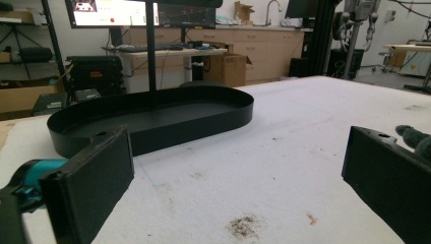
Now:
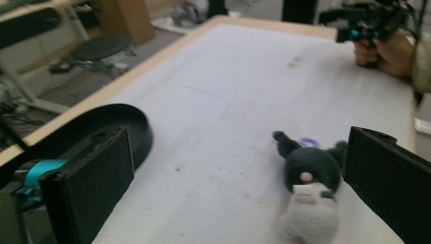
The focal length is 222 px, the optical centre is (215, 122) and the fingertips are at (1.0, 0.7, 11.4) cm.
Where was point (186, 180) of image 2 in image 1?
[283, 147]
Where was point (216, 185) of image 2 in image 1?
[316, 158]
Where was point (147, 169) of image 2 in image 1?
[243, 131]
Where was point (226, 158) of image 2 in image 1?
[329, 144]
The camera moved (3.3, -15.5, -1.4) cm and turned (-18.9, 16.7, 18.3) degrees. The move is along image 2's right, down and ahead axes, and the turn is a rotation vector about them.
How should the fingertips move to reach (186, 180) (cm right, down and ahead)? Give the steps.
Match in image 1: (283, 147)
Lens distortion: small
Corrected for the turn = (283, 147) rotated by (18.9, -16.7, -18.3) degrees = (210, 62)
Shift in y = 62 - 180 = -118 px
Pixels from centre = 62 - 122 = -60 px
Depth = (focal length * move down - pixels from centre * move ahead) / shift = (222 * (-15.5) - (-60) * (-1.4)) / (-118) = (-3441 - 84) / (-118) = -3525 / (-118) = 29.9 cm
Right of the camera = (x - centre x) * depth / focal length = (186 - 215) * 29.9 / 222 = -3.9 cm
Down from the camera = (y - centre y) * depth / focal length = (180 - 122) * 29.9 / 222 = 7.8 cm
From the fingertips = (right, down, depth) - fingertips = (-3.9, 7.8, 29.9) - (1.0, 0.7, 11.4) = (-4.9, 7.1, 18.5) cm
Between the fingers? no
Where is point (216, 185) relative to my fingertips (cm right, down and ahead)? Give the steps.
Match in image 1: (316, 158)
Lens distortion: small
Corrected for the turn = (316, 158) rotated by (18.9, -16.7, -18.3) degrees = (241, 63)
Shift in y = 63 - 185 = -122 px
Pixels from centre = 63 - 122 = -59 px
Depth = (focal length * move down - pixels from centre * move ahead) / shift = (222 * (-15.5) - (-59) * (-1.4)) / (-122) = (-3441 - 82.6) / (-122) = -3523.6 / (-122) = 28.9 cm
Right of the camera ≈ 0.0 cm
Down from the camera ≈ 8.3 cm
From the fingertips = (right, down, depth) - fingertips = (0.0, 8.3, 28.9) - (1.0, 0.7, 11.4) = (-1.0, 7.6, 17.5) cm
Between the fingers? no
